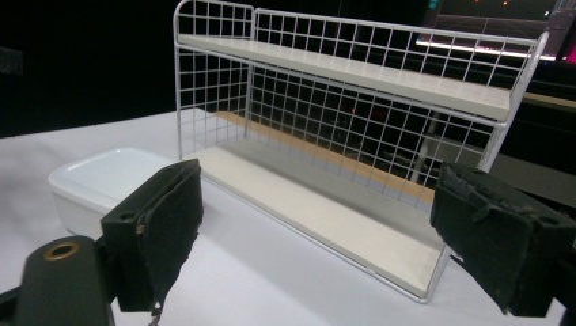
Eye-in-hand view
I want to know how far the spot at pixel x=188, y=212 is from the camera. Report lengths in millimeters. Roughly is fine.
82 mm
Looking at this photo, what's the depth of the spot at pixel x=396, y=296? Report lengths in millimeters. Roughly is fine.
295 mm
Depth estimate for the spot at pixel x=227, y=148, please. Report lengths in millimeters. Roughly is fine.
532 mm
